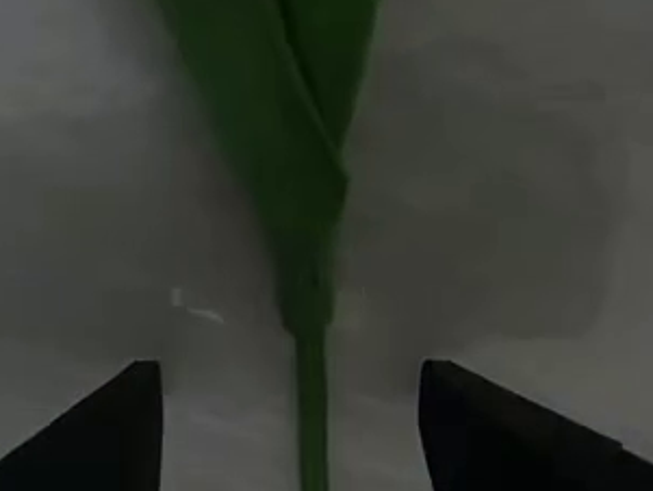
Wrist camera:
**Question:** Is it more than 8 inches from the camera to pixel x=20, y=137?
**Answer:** No.

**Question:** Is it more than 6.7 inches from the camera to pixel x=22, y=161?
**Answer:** No.

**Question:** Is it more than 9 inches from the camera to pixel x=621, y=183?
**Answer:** No.

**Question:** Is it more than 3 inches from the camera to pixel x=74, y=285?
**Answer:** Yes.

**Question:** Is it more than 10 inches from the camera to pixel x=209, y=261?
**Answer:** No.

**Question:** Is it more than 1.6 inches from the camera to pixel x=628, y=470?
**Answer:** Yes.

